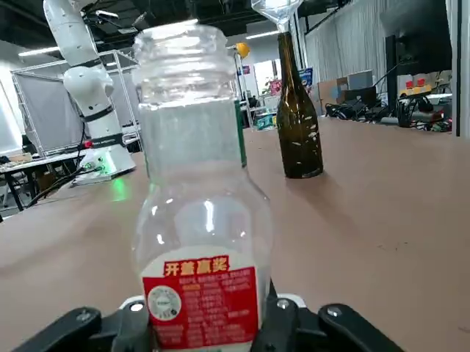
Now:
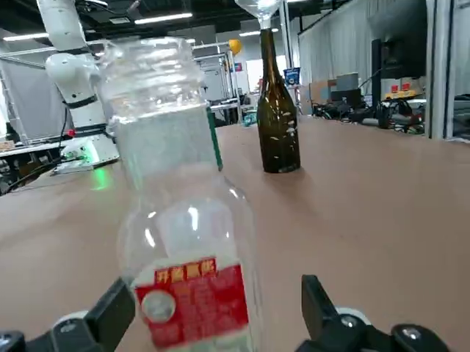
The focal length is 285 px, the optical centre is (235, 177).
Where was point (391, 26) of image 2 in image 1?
[405, 21]
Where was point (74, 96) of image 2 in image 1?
[91, 108]
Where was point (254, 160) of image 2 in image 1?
[273, 165]
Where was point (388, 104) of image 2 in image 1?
[407, 101]
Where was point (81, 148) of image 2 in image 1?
[99, 159]
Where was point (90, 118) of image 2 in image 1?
[107, 128]
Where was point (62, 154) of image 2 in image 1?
[80, 165]
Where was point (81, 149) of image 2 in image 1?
[98, 160]
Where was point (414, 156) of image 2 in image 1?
[444, 156]
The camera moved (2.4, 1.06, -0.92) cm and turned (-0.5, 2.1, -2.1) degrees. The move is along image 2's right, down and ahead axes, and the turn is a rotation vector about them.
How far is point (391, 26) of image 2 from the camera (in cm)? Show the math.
Match in image 1: (405, 21)
Lens distortion: small
Corrected for the turn = (405, 21) rotated by (0.5, -2.1, 2.1) degrees = (397, 27)
Shift in x = 397 - 391 = 6 px, too small to triangulate
Depth ~ 124.8 cm
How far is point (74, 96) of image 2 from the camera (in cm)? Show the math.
Match in image 1: (91, 108)
Lens distortion: small
Corrected for the turn = (91, 108) rotated by (0.5, -2.1, 2.1) degrees = (80, 98)
Shift in x = 80 - 74 = 6 px, too small to triangulate
Depth ~ 99.8 cm
